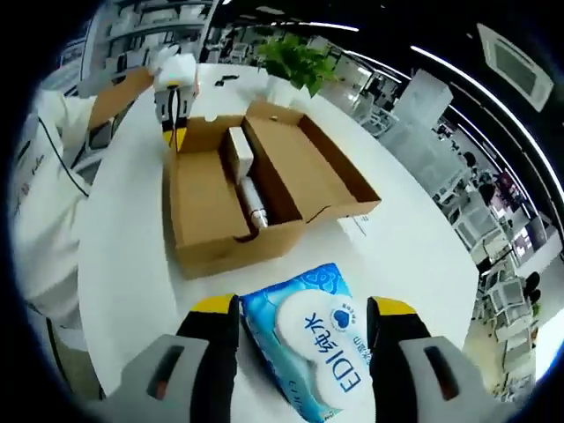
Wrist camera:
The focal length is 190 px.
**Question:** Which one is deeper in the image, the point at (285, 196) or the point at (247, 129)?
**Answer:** Between the point at (285, 196) and the point at (247, 129), the one that lies farther from the camera is the point at (247, 129).

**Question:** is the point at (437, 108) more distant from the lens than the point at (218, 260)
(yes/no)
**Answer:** yes

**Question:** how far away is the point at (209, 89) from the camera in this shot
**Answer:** The point at (209, 89) appears at a camera distance of 66.1 centimetres.

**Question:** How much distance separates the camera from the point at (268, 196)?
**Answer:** The photo places the point at (268, 196) at a depth of 29.7 centimetres.

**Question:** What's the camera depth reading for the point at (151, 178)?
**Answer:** The scene depth at the point at (151, 178) is 28.3 centimetres.

